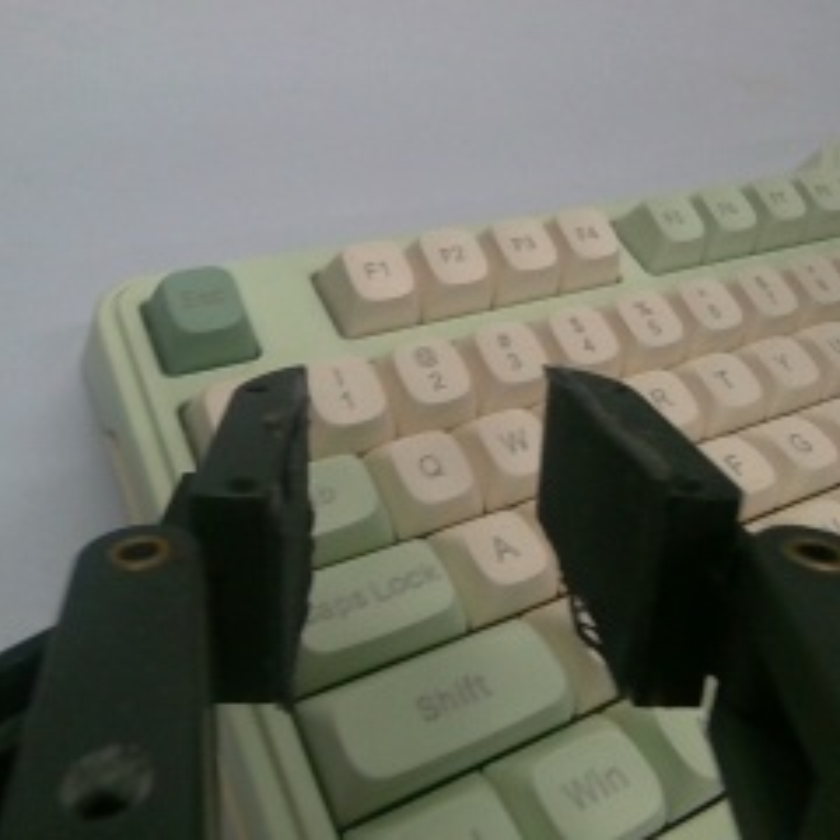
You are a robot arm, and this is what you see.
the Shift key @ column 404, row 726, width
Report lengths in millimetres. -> 17 mm wide.
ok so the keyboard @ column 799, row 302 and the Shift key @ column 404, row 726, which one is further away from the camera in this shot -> I think the keyboard.
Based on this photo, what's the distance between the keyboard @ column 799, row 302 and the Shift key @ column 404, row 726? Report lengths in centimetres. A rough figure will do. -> It comes to 15 cm.
